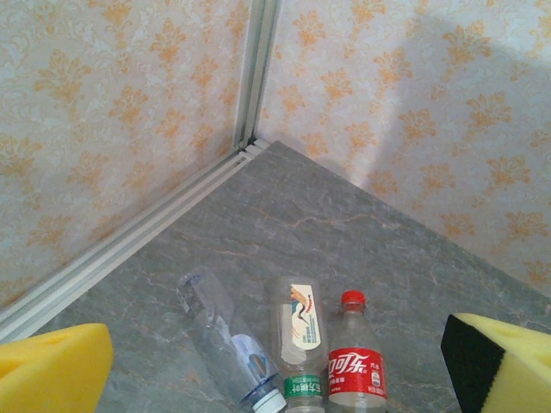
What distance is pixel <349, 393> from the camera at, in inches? About 13.6 in
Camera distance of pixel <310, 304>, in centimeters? About 39.7 cm
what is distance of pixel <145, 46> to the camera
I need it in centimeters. About 39.8 cm
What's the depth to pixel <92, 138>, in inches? About 16.0 in
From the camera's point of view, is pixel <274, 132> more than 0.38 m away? Yep
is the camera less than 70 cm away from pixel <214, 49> Yep
